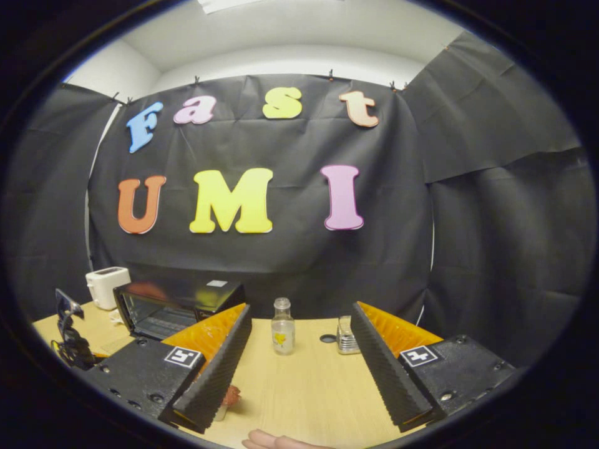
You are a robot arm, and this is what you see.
Of pixel 293,277 and pixel 248,363, the one farther from the camera is pixel 293,277.
Of pixel 374,169 and the oven located at 171,305, the one farther from the camera is pixel 374,169.
Of pixel 429,283 and pixel 425,354, the one farther from the camera is pixel 429,283.
